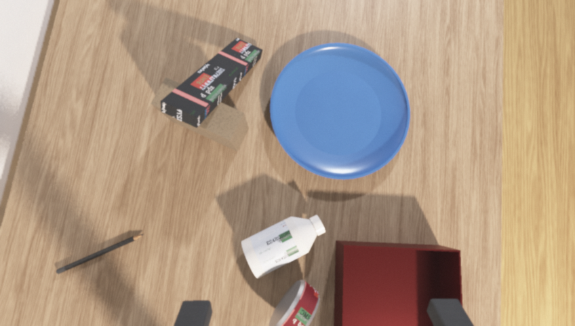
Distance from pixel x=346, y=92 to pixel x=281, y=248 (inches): 11.7
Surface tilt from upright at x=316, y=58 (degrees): 66
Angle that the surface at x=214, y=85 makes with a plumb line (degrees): 55
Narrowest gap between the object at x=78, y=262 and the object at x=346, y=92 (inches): 10.5
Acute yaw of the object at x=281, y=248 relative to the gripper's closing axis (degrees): 25
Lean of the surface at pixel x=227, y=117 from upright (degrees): 90
